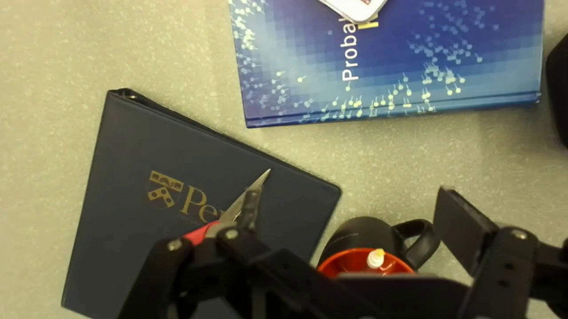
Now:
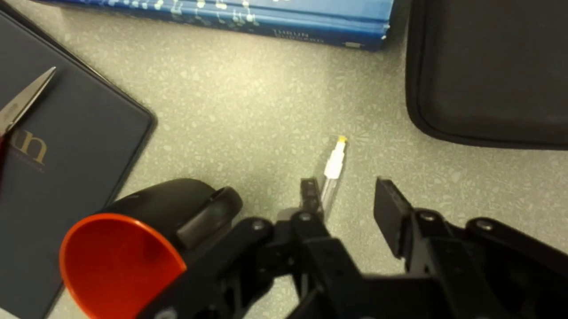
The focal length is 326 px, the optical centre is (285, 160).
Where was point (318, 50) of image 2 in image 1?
[469, 115]
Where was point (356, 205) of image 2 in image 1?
[523, 224]
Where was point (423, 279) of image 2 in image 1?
on the gripper
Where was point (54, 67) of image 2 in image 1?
[269, 169]
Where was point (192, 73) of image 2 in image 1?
[367, 150]
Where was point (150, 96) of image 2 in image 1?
[335, 174]
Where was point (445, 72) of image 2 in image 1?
out of view
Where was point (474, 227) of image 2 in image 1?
on the gripper
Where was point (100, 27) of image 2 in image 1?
[291, 133]
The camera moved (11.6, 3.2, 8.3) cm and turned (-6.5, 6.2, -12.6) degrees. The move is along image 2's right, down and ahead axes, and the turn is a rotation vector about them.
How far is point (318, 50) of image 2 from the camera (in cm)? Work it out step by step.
Match in image 1: (469, 115)
Lens distortion: small
Without the rotation = (469, 115) rotated by (6.5, -6.2, 12.6) degrees = (436, 117)
Disparity in x = 436 - 318 = 118 px
Pixels from centre = 436 - 285 = 151 px
Depth = (focal length · move right - pixels from centre · move ahead) / disparity = (326 · 11.6 - 151 · 8.3) / 118 = (3781.6 - 1253.3) / 118 = 2528.3 / 118 = 21.4 cm
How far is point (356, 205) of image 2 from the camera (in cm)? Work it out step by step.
Match in image 1: (523, 224)
Lens distortion: small
Without the rotation = (523, 224) rotated by (6.5, -6.2, 12.6) degrees = (455, 226)
Disparity in x = 455 - 356 = 99 px
Pixels from centre = 455 - 285 = 170 px
Depth = (focal length · move right - pixels from centre · move ahead) / disparity = (326 · 11.6 - 170 · 8.3) / 99 = (3781.6 - 1411) / 99 = 2370.6 / 99 = 23.9 cm
